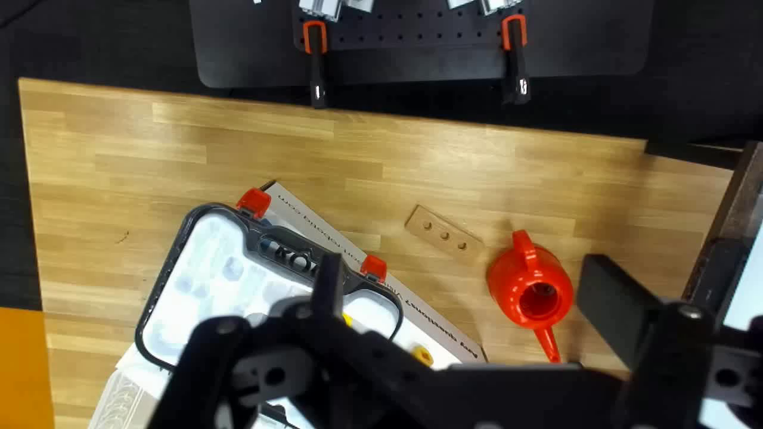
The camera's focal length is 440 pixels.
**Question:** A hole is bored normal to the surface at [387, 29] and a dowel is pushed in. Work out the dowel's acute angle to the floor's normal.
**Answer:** Roughly 4°

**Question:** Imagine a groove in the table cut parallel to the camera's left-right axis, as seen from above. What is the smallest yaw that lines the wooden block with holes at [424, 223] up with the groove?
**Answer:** Roughly 31°

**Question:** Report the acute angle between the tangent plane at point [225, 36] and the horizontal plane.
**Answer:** Roughly 1°

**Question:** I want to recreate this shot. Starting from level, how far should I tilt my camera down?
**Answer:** Roughly 75°

